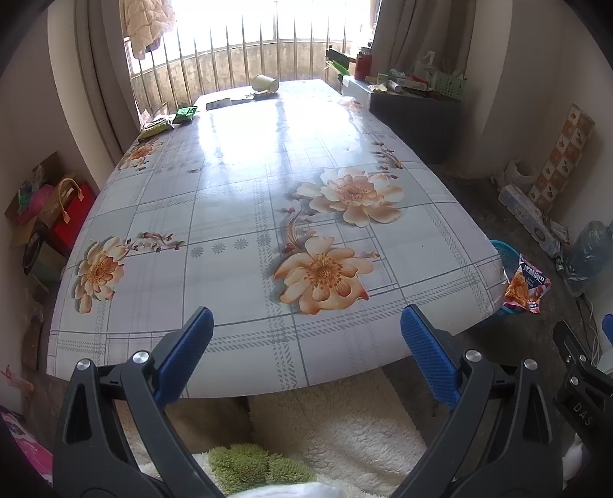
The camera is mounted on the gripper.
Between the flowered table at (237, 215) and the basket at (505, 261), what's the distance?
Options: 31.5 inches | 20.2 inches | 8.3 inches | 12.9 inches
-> 31.5 inches
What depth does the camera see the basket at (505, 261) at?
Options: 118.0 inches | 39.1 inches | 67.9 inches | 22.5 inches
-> 22.5 inches
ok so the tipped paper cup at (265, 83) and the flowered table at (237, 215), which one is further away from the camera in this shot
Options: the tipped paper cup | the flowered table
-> the tipped paper cup
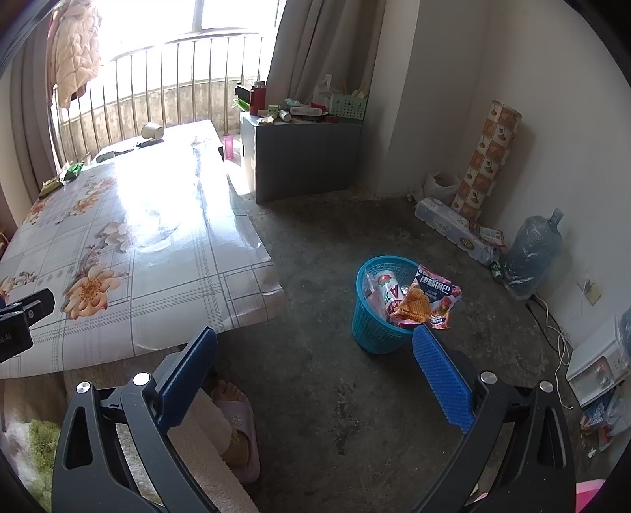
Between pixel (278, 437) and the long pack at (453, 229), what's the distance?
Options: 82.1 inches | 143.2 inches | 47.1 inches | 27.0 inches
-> 47.1 inches
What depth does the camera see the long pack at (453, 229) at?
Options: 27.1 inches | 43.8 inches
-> 43.8 inches
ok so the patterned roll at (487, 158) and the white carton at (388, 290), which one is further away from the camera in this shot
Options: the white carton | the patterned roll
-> the patterned roll
